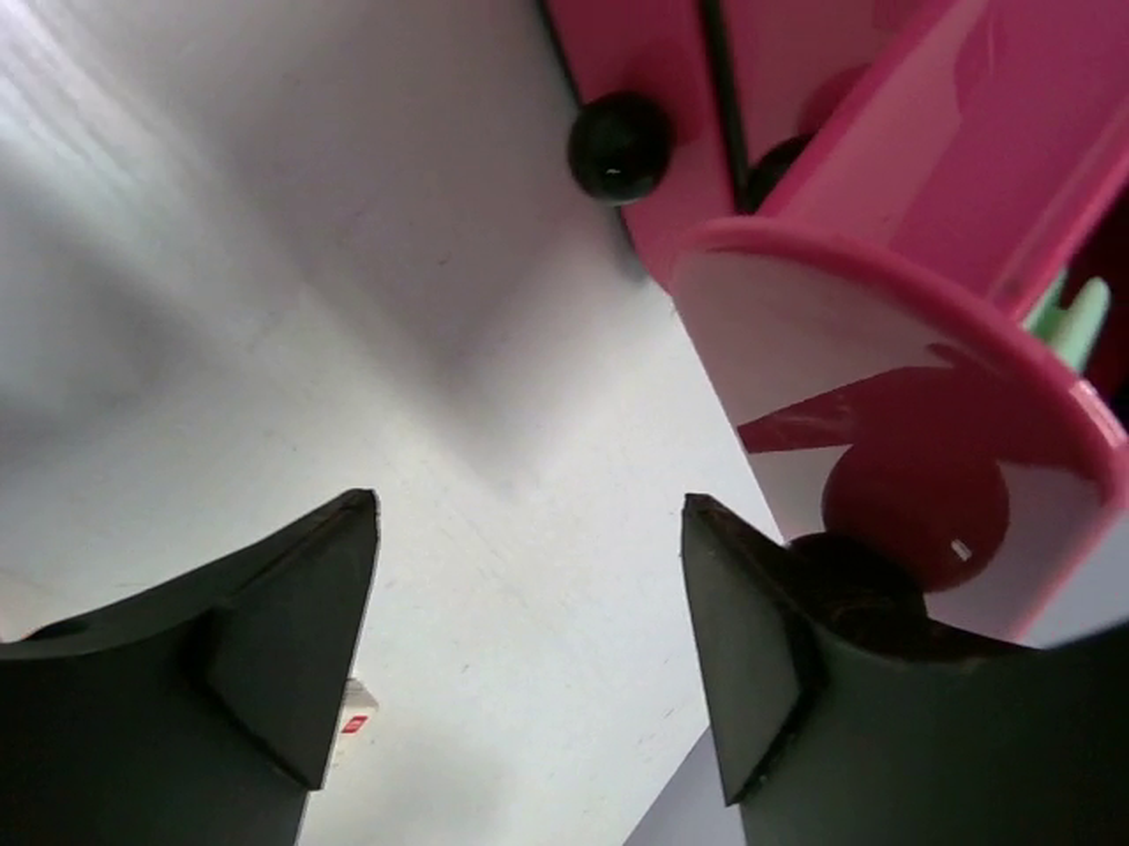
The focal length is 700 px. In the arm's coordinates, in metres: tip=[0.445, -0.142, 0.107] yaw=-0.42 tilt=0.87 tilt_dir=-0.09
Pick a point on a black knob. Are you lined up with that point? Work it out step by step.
Black knob: at (621, 140)
Spot straight below the gripper: (305, 365)
Error right in the image ≈ 0.086 m
Error up in the image ≈ 0.053 m
Image right, in the arm's axes = (cos(yaw), sin(yaw)) = (cos(-0.42), sin(-0.42)) = (0.913, -0.408)
Image up, in the arm's axes = (-sin(yaw), cos(yaw)) = (0.408, 0.913)
Move = error right × image right + error up × image up = 0.086 × (0.913, -0.408) + 0.053 × (0.408, 0.913) = (0.100, 0.013) m
New position = tip + move = (0.445, -0.142) + (0.100, 0.013) = (0.545, -0.129) m
Length of the move = √(0.100² + 0.013²) = 0.101 m
Lined up (within 0.02 m)? 0.101 ≥ 0.02, so no
